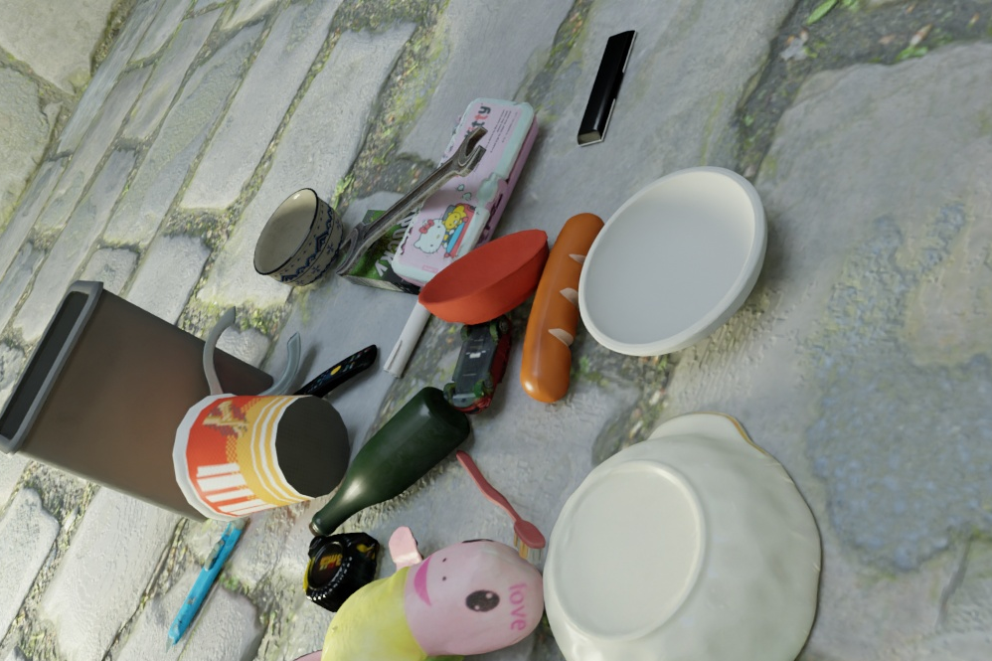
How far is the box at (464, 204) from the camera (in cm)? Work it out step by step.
Edges: (513, 101), (419, 286)
Real size across the view: about 19.7 cm
Size in the image = sqrt((513 - 419)^2 + (286 - 101)^2) = 208 px
Focal length: about 910 px
Depth = focal length * real size / size in the image = 910 * 19.7 / 208 = 86.2 cm
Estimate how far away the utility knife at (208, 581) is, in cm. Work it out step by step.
Edges: (240, 519), (170, 644)
Real size across the view: about 14.7 cm
Size in the image = sqrt((240 - 170)^2 + (644 - 519)^2) = 143 px
Depth = focal length * real size / size in the image = 910 * 14.7 / 143 = 93.5 cm
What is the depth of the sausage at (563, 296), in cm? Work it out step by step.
Edges: (579, 213), (539, 402)
Real size across the view: about 15.3 cm
Size in the image = sqrt((579 - 539)^2 + (402 - 213)^2) = 193 px
Depth = focal length * real size / size in the image = 910 * 15.3 / 193 = 72.1 cm
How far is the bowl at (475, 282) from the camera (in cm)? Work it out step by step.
Edges: (423, 306), (547, 236)
Real size across the view: about 12.1 cm
Size in the image = sqrt((547 - 423)^2 + (306 - 236)^2) = 142 px
Depth = focal length * real size / size in the image = 910 * 12.1 / 142 = 77.5 cm
